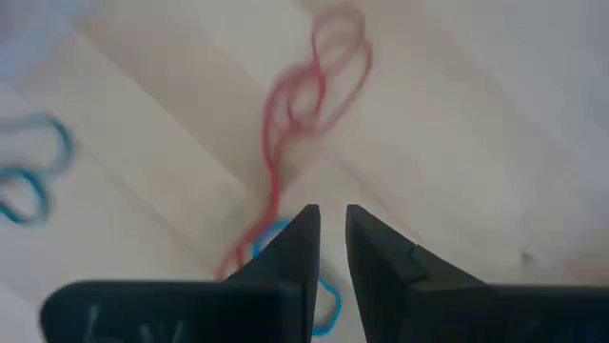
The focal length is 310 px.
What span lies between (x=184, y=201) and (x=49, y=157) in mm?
81

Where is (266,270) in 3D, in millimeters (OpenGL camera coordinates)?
(-7, -19, -60)

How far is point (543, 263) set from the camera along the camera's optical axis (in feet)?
0.600

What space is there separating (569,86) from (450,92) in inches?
2.69

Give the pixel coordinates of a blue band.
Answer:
[326,292]

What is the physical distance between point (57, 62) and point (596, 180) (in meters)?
0.316

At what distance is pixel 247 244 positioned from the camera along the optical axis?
181mm

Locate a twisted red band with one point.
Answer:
(304, 105)

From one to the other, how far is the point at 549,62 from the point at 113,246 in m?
0.272

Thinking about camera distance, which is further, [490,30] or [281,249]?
[490,30]

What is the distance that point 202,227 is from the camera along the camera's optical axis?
0.180 m

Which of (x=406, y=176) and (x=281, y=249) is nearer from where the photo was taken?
(x=281, y=249)

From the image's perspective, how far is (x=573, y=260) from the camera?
7.21 inches

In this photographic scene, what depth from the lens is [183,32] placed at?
0.170m

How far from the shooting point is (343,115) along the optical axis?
0.175 metres

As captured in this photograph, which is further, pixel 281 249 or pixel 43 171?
pixel 43 171

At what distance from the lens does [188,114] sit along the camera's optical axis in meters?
0.174

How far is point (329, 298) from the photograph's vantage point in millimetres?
184

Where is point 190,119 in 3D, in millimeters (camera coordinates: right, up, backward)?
(-64, 30, -175)
